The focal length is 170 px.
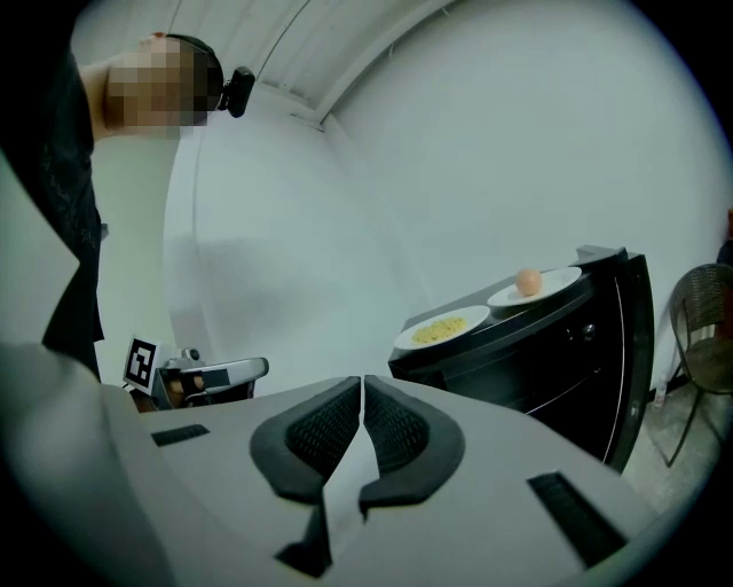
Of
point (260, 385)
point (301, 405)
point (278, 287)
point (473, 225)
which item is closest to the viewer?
point (301, 405)

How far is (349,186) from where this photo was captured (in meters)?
1.180

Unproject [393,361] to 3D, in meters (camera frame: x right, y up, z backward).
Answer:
(0.039, -0.100, -0.246)

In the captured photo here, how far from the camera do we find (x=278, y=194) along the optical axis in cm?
71.9

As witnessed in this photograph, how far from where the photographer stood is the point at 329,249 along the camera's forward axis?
2.615 feet

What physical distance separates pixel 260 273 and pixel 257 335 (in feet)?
0.698

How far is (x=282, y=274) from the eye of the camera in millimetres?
592

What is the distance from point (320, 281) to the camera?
691mm

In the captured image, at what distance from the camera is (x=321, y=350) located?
22.54 inches

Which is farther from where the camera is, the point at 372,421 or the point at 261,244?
the point at 261,244

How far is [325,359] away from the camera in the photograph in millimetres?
570

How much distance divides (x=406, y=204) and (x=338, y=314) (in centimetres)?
78.9

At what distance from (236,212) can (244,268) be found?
259 mm

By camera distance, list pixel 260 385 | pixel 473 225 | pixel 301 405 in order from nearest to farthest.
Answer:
pixel 301 405 < pixel 260 385 < pixel 473 225

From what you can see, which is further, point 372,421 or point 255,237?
point 255,237

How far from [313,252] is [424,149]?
3.044ft

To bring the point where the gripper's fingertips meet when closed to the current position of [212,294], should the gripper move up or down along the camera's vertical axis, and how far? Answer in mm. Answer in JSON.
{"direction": "up", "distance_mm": 55}

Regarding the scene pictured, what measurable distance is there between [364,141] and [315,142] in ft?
1.417

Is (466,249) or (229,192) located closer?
(229,192)

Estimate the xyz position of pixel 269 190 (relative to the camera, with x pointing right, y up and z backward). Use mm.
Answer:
(-465, 495, -689)

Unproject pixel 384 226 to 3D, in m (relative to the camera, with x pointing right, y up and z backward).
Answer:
(0.112, 0.444, -1.078)

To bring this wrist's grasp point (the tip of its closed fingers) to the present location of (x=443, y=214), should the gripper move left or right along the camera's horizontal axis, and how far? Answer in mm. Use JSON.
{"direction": "right", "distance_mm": 437}

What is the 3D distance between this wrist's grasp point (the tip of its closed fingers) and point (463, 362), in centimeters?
16.8

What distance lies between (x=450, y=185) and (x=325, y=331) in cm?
99.0

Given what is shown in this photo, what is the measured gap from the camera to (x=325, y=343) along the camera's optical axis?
0.596 metres

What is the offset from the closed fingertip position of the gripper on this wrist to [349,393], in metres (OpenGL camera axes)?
(-0.003, -0.004, 0.015)

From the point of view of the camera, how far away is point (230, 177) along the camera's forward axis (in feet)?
1.866
